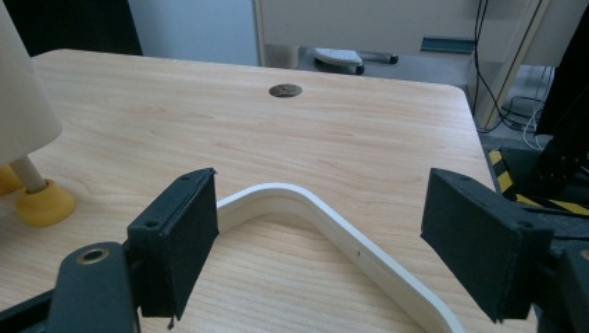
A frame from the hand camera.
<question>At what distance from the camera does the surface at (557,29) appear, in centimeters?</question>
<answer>about 113.6 centimeters</answer>
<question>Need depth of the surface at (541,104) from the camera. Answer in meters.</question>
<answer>about 1.623 meters</answer>
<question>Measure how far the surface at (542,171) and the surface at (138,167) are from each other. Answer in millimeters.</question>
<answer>about 1400 millimeters</answer>
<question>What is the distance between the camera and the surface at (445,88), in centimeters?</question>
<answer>about 43.9 centimeters</answer>
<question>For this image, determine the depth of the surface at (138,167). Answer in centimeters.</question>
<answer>about 30.7 centimeters</answer>
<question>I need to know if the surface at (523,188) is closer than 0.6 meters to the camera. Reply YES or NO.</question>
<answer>NO</answer>
